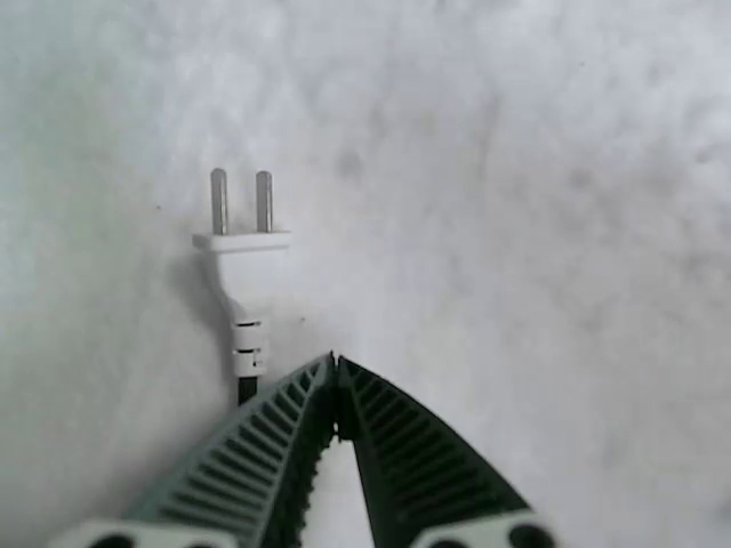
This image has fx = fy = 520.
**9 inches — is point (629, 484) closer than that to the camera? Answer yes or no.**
yes

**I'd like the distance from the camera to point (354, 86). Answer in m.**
0.134 metres

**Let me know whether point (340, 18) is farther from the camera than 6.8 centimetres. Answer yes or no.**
yes

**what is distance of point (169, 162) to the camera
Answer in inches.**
5.2 inches

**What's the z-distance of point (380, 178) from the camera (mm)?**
132 millimetres

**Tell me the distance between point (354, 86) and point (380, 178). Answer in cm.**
2.5 centimetres

